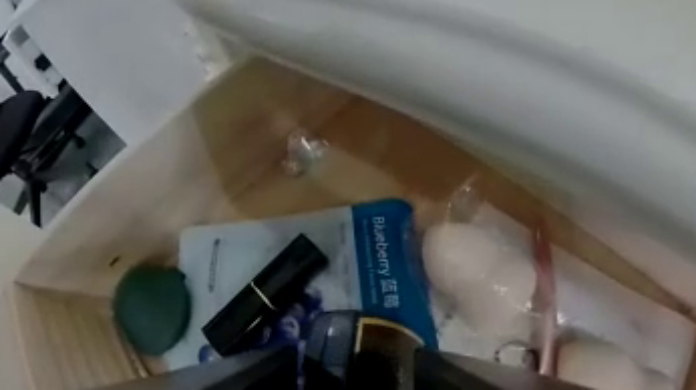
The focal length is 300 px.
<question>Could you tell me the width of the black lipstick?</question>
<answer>~0.9 inches</answer>
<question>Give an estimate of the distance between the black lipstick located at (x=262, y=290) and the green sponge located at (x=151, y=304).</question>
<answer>~2.9 inches</answer>
